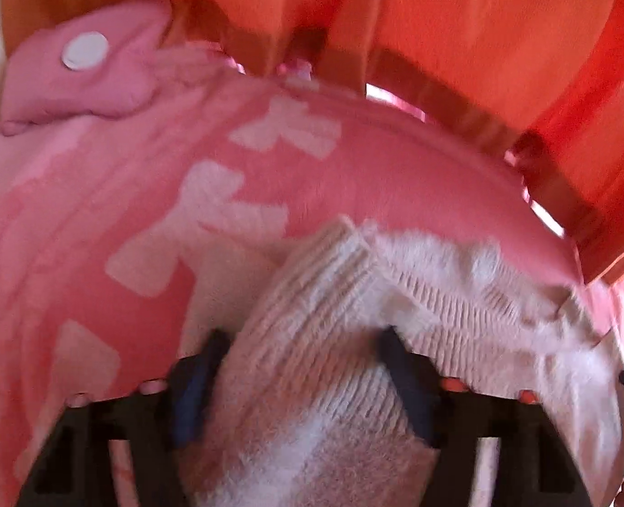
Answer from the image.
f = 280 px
which one is more distant the cream knitted garment near column 462, row 298 or the pink blanket near column 76, row 216
Reply in plain English.
For the cream knitted garment near column 462, row 298 versus the pink blanket near column 76, row 216, the deeper object is the cream knitted garment.
Is point column 452, row 248 more than 0.11 metres from where the picture was taken?
Yes
Please estimate how far the pink blanket near column 76, row 216 lies from point column 345, row 375. Give it in metres. Reply in plain English.
The segment joining the pink blanket near column 76, row 216 and point column 345, row 375 has a length of 0.179 metres.
Depth comparison between point column 257, row 367 and point column 450, row 85: which is farther? Reply in plain English.
Between point column 257, row 367 and point column 450, row 85, the object deeper in the scene is point column 450, row 85.
I need to know which is nearer the camera, point column 226, row 130 or point column 227, row 358. Reply in plain English.
For point column 226, row 130 versus point column 227, row 358, closer to the camera is point column 227, row 358.
